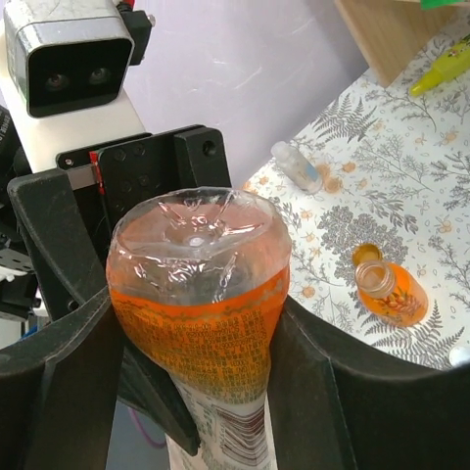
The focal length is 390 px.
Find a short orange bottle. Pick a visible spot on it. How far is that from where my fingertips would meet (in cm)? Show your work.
Where the fingertips would meet: at (194, 288), depth: about 14.9 cm
Short orange bottle: at (390, 293), depth: about 42.1 cm
Forward = object depth - fingertip depth = 42.1 - 14.9 = 27.2 cm
Right of the fingertips: about 21.3 cm
Down from the fingertips: about 4.0 cm
Straight-line distance = sqrt(forward^2 + right^2 + down^2) = sqrt(27.2^2 + 21.3^2 + 4.0^2) = 34.8 cm
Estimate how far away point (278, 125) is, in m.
0.767
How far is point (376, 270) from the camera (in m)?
0.423
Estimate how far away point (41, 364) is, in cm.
7.0
